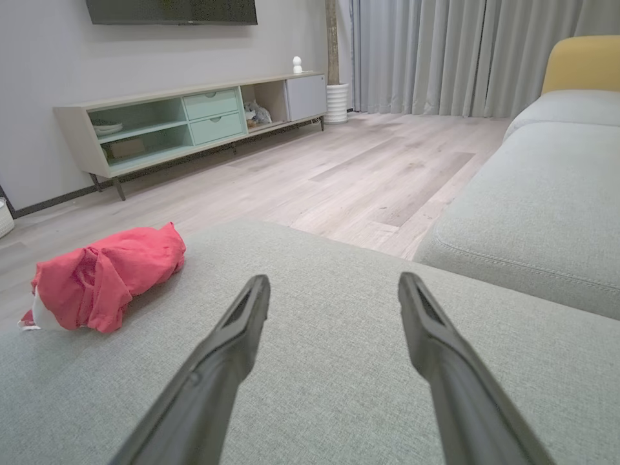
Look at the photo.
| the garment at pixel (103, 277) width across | 9.0 cm |
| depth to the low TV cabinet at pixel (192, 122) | 199.3 cm |
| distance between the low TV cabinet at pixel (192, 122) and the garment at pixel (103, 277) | 197.6 cm |
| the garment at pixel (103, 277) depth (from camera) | 33.8 cm |
